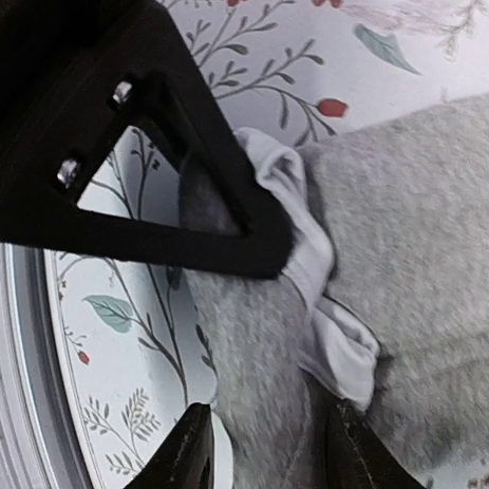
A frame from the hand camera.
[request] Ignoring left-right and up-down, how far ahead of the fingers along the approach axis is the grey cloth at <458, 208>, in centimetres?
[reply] 3.1 centimetres
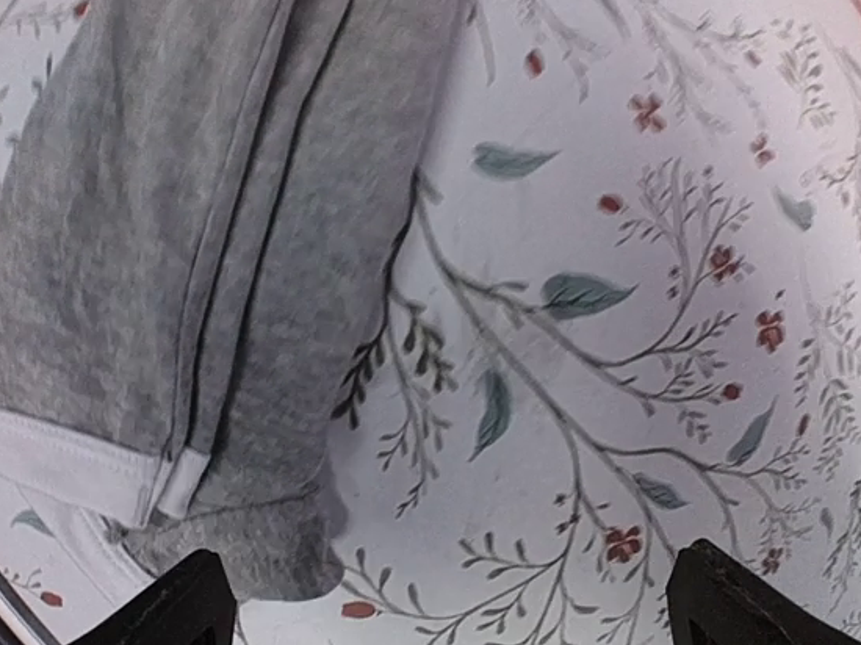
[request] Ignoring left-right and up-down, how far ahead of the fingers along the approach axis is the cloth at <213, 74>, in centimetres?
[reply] 6.8 centimetres
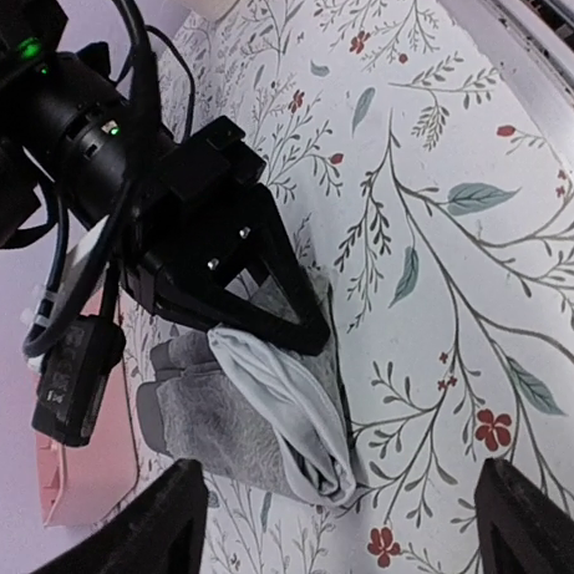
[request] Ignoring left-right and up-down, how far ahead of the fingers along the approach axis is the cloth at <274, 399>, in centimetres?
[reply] 7.4 centimetres
